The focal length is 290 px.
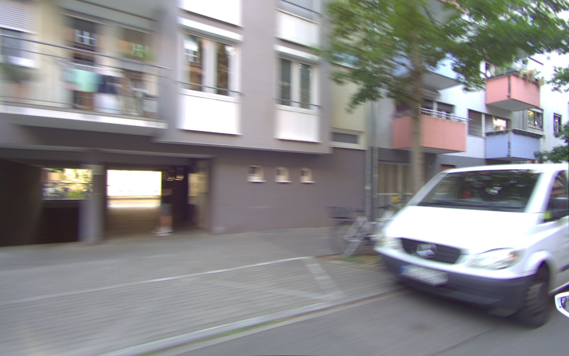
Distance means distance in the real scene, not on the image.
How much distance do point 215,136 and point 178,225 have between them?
3459 mm

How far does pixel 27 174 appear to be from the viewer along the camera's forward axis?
12.6 meters

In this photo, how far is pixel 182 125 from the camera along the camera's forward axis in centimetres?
696

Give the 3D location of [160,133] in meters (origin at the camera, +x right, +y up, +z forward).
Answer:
(-2.90, 1.04, 6.73)

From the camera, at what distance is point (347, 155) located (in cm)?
1037

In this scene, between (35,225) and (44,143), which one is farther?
(35,225)

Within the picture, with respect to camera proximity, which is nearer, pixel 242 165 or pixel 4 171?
pixel 242 165

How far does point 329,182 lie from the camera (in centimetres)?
992

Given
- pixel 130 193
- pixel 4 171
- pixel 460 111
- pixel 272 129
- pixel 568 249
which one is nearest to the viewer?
pixel 568 249

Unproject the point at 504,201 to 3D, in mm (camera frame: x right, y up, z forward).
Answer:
(2978, -279, 3983)

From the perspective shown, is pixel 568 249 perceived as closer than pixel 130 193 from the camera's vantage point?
Yes

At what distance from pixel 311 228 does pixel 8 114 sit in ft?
23.8

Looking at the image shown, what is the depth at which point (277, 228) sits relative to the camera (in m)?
8.59

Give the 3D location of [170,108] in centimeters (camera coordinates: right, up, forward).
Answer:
(-273, 162, 685)

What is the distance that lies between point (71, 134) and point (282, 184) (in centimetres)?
534

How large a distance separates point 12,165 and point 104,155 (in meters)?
3.68

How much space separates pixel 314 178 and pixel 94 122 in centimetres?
616

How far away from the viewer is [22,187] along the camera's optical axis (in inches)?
476

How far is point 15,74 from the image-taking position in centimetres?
496

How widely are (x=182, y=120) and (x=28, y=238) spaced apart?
11.4 meters

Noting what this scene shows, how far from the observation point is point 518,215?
3378 mm

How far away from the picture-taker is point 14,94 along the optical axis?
195 inches

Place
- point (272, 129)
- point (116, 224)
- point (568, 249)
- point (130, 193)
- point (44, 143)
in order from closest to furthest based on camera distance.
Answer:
point (568, 249), point (44, 143), point (272, 129), point (116, 224), point (130, 193)
